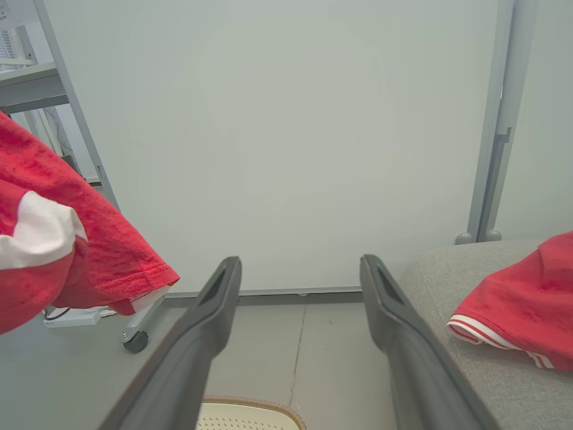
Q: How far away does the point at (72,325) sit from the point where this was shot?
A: It's 39.2 inches away.
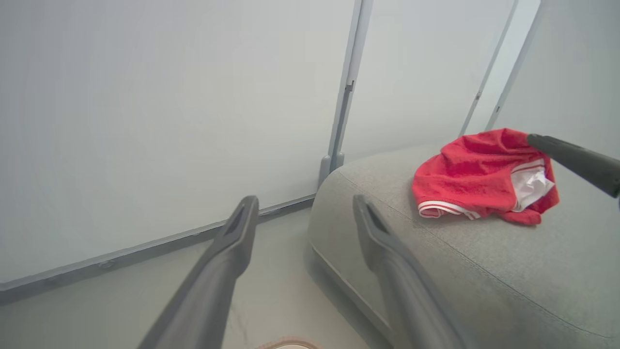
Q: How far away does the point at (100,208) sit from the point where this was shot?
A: It's 20.2 inches away.
